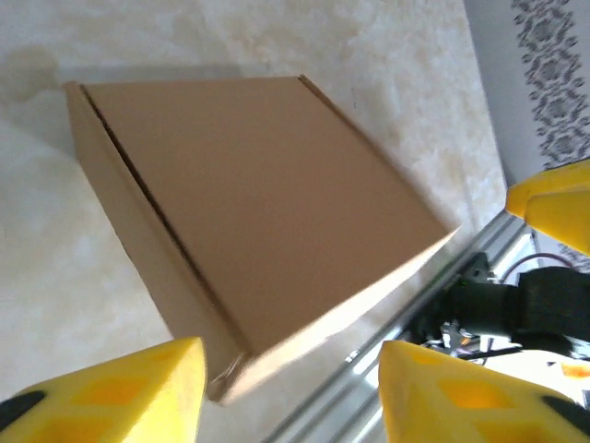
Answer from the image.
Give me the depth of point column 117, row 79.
22.0 cm
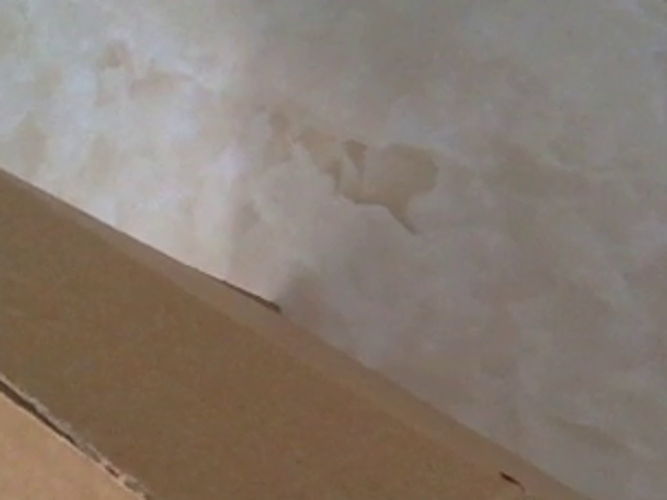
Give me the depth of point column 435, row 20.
31.4 cm
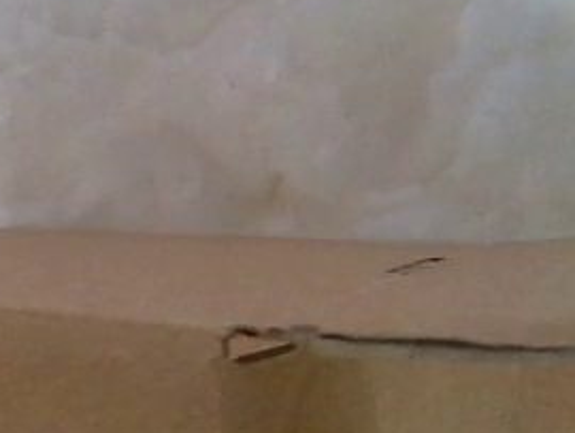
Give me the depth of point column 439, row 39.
21.5 cm
